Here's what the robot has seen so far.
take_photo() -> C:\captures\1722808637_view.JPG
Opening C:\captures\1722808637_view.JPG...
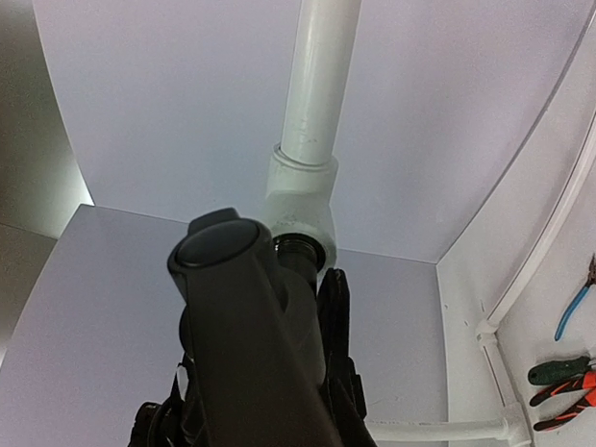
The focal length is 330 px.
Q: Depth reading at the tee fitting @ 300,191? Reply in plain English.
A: The photo places the tee fitting @ 300,191 at a depth of 145 mm.
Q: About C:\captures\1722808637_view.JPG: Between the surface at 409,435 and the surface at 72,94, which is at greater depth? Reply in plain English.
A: Between the surface at 409,435 and the surface at 72,94, the one lying at greater depth is the surface at 72,94.
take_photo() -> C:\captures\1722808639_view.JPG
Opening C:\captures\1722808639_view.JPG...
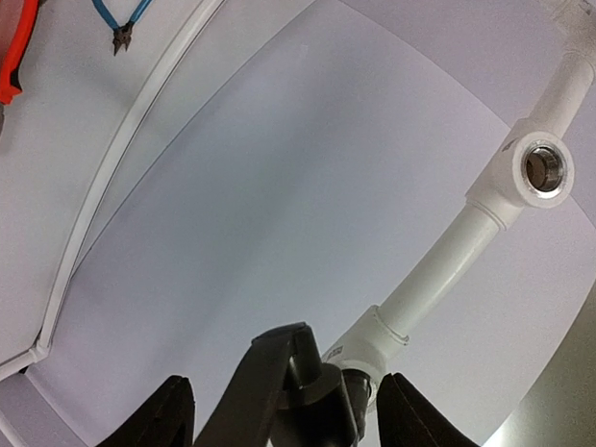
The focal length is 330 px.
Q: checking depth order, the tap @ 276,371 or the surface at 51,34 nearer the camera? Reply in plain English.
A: Weighing the tap @ 276,371 against the surface at 51,34 for camera distance, the nearer is the tap @ 276,371.
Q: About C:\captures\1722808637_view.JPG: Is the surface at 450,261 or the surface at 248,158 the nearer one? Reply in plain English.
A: In the depth comparison of the surface at 450,261 and the surface at 248,158, the closer one is the surface at 248,158.
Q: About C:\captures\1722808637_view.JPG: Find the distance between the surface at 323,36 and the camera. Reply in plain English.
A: The surface at 323,36 is at a depth of 114 mm.
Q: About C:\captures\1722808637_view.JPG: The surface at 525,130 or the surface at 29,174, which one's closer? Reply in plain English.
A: Out of the surface at 29,174 and the surface at 525,130, closest to the camera is the surface at 525,130.
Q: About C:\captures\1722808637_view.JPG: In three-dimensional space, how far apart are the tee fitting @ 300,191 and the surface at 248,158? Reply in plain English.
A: The distance of the tee fitting @ 300,191 from the surface at 248,158 is about 493 mm.
